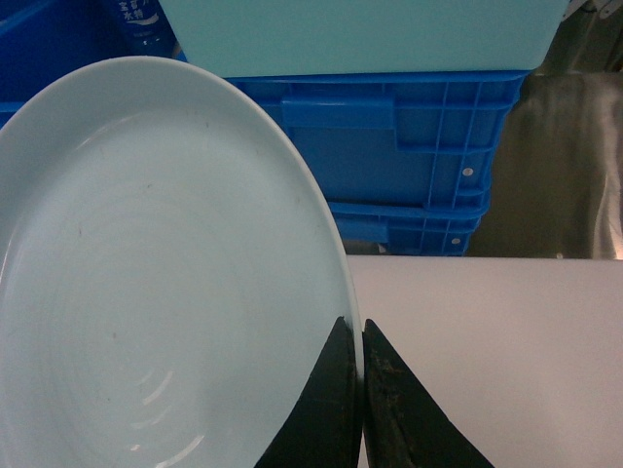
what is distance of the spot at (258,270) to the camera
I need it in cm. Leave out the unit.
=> 11.6
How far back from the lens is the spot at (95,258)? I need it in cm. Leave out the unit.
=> 14.2
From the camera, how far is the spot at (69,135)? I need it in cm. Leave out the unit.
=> 14.3
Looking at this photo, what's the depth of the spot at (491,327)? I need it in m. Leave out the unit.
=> 0.395
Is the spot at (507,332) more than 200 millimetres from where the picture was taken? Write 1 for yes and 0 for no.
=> 1
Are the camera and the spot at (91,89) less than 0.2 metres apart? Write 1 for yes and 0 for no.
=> 1
